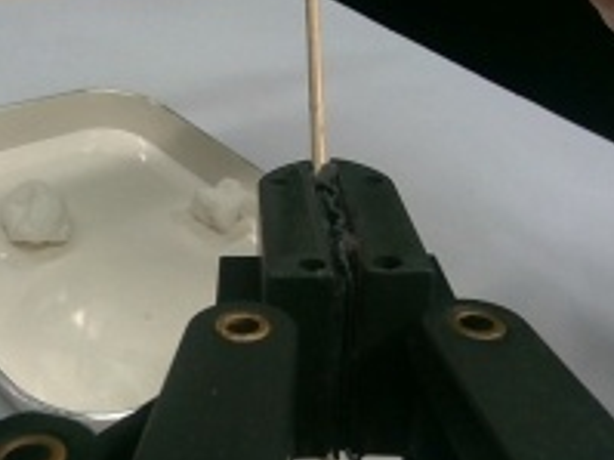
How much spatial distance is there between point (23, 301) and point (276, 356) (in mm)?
171

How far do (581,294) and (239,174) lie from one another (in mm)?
177

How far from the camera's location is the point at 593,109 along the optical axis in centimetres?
83.3

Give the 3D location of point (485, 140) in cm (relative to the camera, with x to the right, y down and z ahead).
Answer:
(11.9, -6.1, 45.8)

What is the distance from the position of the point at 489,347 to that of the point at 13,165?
0.245 metres

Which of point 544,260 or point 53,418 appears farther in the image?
point 544,260

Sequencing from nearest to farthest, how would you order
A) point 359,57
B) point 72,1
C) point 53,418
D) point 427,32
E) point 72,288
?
point 53,418 → point 72,288 → point 72,1 → point 359,57 → point 427,32

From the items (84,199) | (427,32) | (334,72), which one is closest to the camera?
(84,199)

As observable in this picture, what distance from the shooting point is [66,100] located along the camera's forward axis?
29.3 cm

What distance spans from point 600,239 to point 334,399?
0.349 meters

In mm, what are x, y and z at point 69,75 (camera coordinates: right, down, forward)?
(-129, -83, 349)

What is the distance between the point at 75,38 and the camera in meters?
0.388

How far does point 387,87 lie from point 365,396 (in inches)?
16.51

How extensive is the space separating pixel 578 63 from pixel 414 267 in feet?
2.761

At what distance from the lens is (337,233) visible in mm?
92

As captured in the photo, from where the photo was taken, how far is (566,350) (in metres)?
0.297

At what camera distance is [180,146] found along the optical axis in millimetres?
309

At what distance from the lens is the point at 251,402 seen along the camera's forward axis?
0.063m

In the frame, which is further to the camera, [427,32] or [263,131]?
[427,32]

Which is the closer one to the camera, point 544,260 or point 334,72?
point 544,260

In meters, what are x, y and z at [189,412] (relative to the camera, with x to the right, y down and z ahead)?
(-0.011, 0.017, 0.061)

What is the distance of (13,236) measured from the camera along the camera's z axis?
0.753 feet

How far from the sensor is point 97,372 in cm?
20.3
